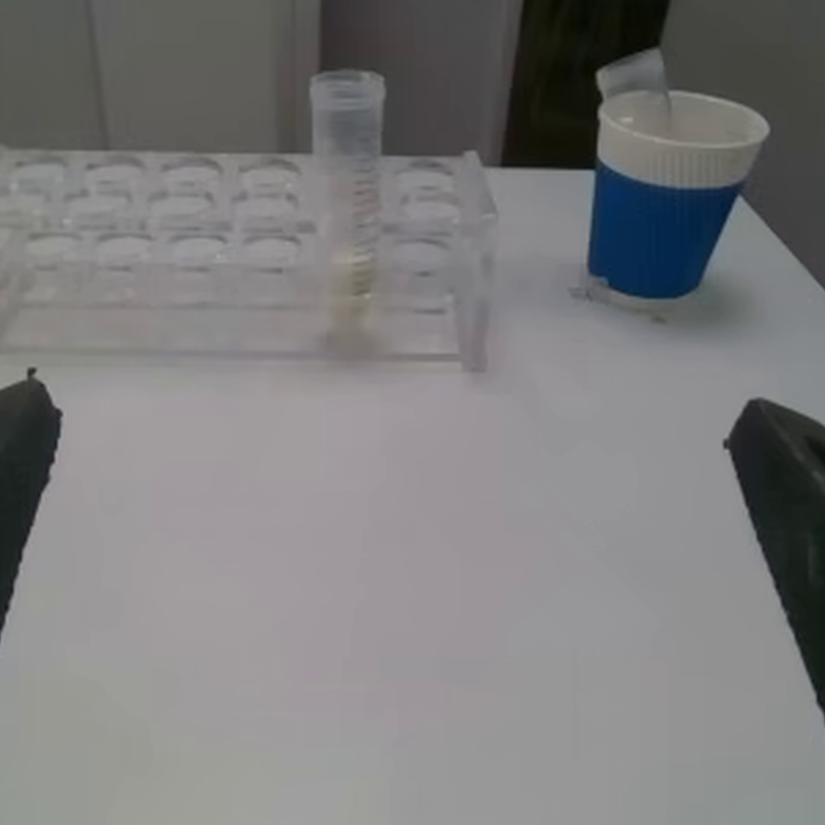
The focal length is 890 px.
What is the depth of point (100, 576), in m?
0.31
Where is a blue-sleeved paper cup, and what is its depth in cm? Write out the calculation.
Location: (675, 152)
Edges: (668, 303), (686, 95)
Apparent span = sqrt((686 - 668)^2 + (303 - 95)^2) = 209 px
Actual span: about 10.1 cm
Distance from the camera = focal length * actual span / apparent span = 890 * 10.1 / 209 = 43.0 cm
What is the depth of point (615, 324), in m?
0.45
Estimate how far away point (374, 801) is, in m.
0.25
